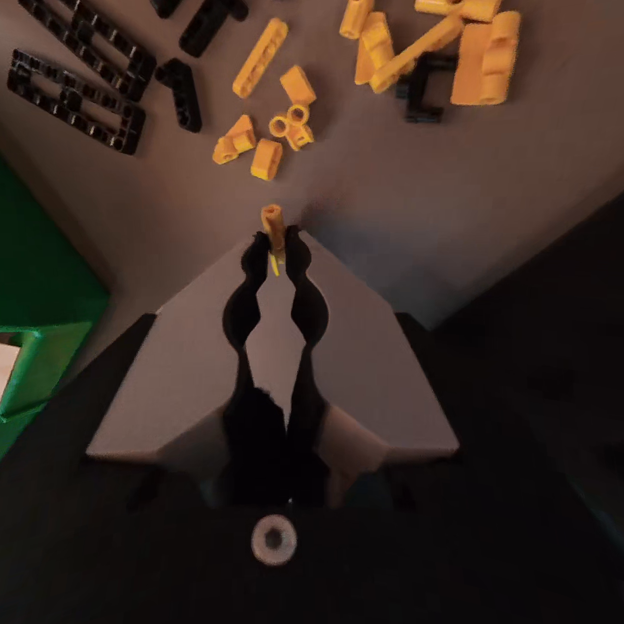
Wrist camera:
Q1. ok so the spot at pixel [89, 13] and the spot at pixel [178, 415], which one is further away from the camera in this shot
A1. spot at pixel [89, 13]

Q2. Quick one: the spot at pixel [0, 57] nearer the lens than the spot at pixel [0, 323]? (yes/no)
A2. no

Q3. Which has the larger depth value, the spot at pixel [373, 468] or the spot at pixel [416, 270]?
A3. spot at pixel [416, 270]

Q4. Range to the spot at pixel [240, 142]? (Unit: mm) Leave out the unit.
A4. 146

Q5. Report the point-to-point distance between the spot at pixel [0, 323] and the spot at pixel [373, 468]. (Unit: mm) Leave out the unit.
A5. 145

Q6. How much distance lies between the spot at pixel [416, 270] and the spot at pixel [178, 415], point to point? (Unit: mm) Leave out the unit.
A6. 99

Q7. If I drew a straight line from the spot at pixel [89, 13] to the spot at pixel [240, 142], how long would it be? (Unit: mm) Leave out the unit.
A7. 115

